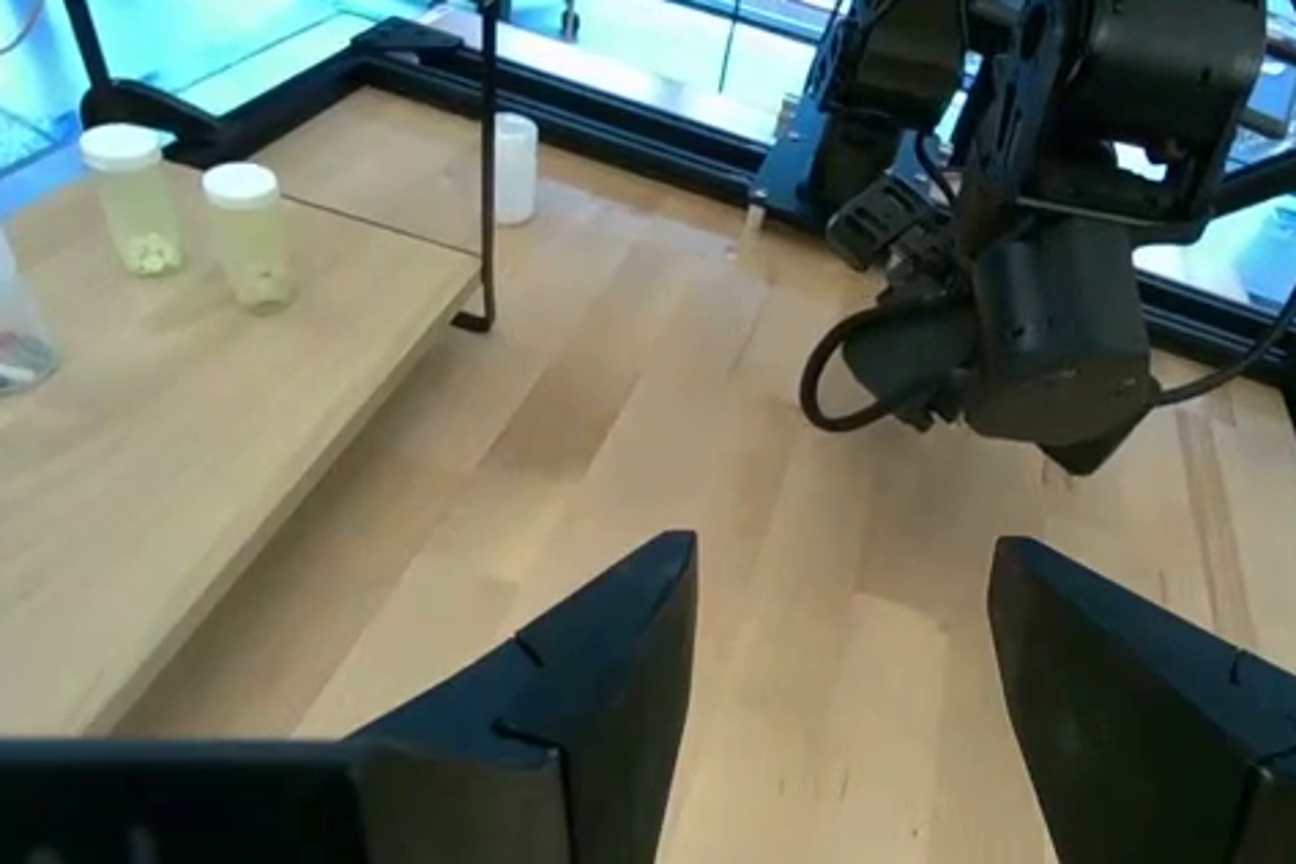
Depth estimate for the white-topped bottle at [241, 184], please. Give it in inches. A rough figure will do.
approx. 14 inches
